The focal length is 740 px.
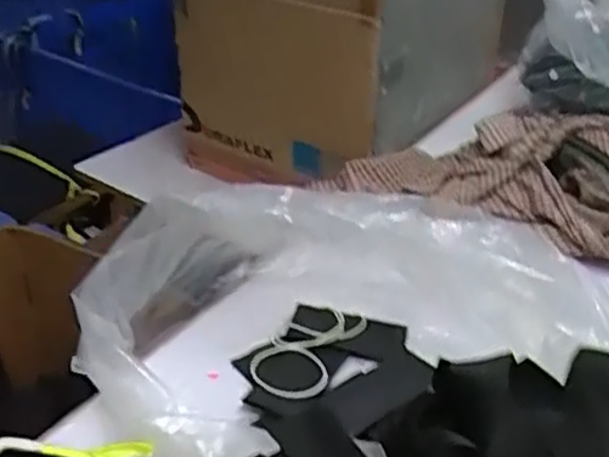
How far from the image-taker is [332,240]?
2.033ft

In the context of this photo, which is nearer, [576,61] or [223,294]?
[223,294]

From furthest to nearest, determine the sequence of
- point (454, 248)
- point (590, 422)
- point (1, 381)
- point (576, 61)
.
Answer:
point (1, 381), point (576, 61), point (454, 248), point (590, 422)

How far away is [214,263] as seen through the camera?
0.659m

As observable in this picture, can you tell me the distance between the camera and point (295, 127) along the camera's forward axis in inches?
49.02

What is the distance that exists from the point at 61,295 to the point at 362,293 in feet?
1.973

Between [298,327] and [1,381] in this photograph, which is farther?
[1,381]

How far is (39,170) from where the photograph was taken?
1428 mm

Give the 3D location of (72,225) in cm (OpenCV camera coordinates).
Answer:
(-45.3, -0.6, 145.8)

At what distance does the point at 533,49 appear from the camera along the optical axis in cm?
102.1

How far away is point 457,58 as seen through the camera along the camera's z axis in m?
1.029

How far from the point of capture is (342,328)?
640 mm

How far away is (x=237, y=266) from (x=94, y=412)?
0.183 metres

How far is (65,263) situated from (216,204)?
60.3 centimetres

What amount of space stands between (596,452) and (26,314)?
0.923m

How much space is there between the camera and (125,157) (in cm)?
105.8

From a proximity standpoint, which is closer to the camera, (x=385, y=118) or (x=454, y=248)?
(x=454, y=248)

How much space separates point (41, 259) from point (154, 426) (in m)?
0.648

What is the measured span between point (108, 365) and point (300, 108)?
72.2 centimetres

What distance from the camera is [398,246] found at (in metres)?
0.596

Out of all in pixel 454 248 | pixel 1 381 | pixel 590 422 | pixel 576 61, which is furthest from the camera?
pixel 1 381

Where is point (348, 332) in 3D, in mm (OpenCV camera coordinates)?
(38, 90, 640)

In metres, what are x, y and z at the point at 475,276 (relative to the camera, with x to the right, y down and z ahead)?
(0.133, 0.037, 0.566)
